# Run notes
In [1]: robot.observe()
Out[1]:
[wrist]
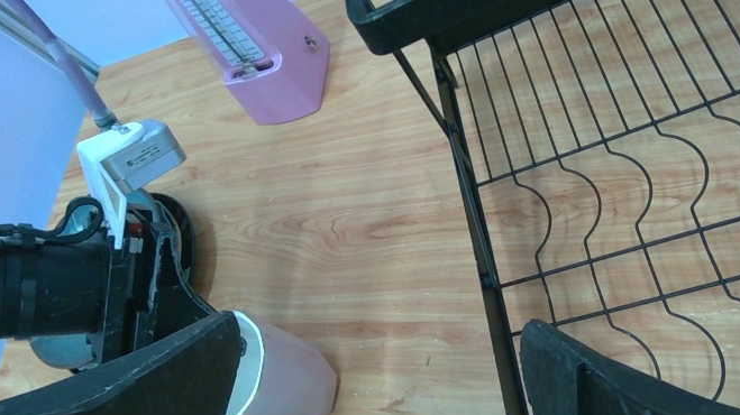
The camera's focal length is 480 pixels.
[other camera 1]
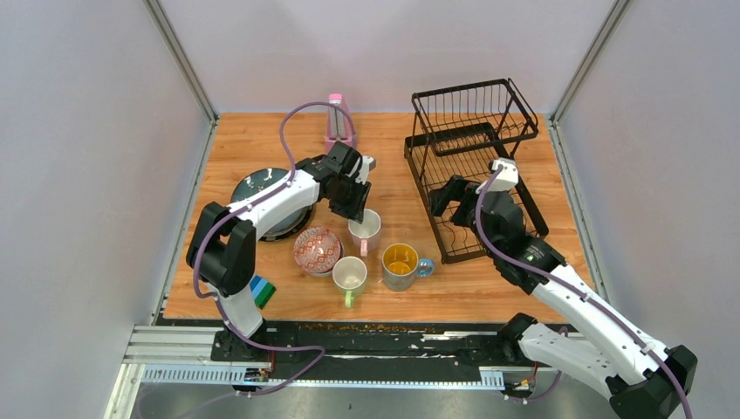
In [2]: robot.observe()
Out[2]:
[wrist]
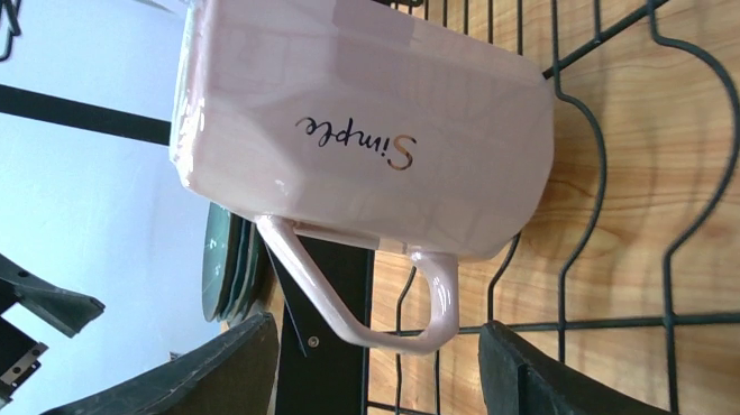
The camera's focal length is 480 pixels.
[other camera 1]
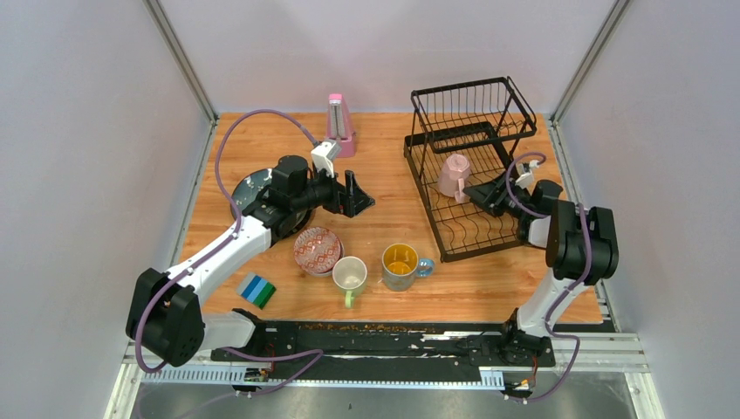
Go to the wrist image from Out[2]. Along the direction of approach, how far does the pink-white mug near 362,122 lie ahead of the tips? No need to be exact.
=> 0.03 meters
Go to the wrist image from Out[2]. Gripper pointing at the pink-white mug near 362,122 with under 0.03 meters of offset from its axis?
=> no
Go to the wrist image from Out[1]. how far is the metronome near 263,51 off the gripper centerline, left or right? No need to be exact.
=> left: 0.13 meters
